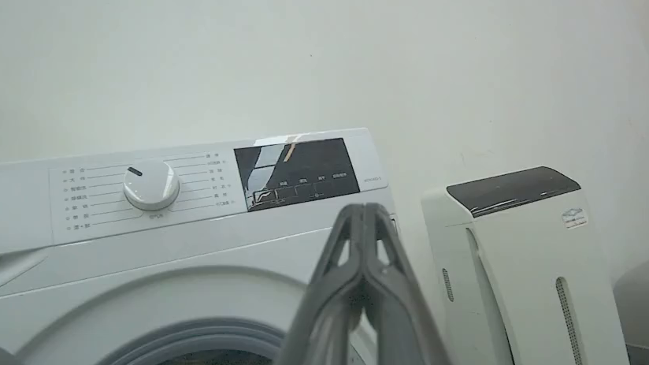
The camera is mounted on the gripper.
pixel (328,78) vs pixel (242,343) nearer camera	pixel (242,343)
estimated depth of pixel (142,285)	44.2 cm
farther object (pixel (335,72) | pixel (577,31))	pixel (577,31)
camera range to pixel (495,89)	131.9 cm
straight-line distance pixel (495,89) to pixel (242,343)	122.6 cm
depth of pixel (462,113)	126.5 cm
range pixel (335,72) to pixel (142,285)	87.5 cm
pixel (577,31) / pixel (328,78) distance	111.9 cm
